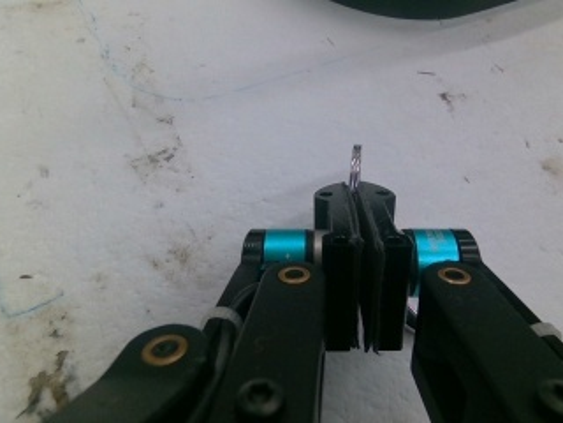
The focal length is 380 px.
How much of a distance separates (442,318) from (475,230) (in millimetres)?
76

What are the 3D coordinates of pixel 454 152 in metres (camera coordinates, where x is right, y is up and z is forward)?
(0.068, 0.023, 0.144)

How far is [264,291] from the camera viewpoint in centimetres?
6.9

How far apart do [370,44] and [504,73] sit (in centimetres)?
6.6

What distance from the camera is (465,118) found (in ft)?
0.505

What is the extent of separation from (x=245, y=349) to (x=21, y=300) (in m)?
0.081

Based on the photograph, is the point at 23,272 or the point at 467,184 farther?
the point at 467,184

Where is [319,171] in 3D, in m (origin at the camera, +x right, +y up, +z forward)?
(0.014, 0.014, 0.135)

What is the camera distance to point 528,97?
164 mm

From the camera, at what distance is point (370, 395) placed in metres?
0.097

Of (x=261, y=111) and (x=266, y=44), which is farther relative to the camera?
(x=266, y=44)

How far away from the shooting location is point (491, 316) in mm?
59

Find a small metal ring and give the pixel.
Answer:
[354,164]

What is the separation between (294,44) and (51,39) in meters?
0.099

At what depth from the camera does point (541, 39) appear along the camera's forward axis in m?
0.190

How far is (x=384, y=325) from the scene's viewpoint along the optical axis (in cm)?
7.8

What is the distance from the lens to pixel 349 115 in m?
0.150

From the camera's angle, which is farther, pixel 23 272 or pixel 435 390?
pixel 23 272
